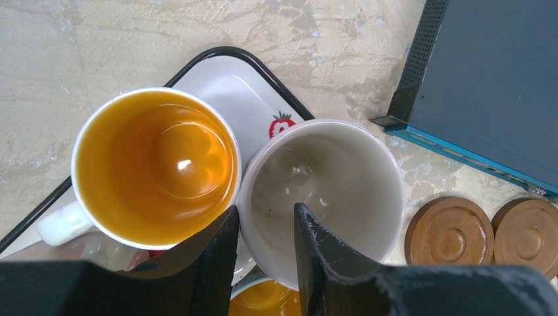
Input: From where the camera is, is the spot at (x=220, y=39) the more distant one compared to the spot at (x=378, y=152)? True or false?
Output: true
Input: From where the camera is, is the spot at (x=64, y=40) the more distant one compared to the spot at (x=528, y=218)? True or false?
Output: false
Input: How far away does the spot at (x=178, y=88) sit from the point where this was shot?
Output: 25.6 cm
Input: i need the depth for the spot at (x=217, y=20)
Output: 27.1 cm
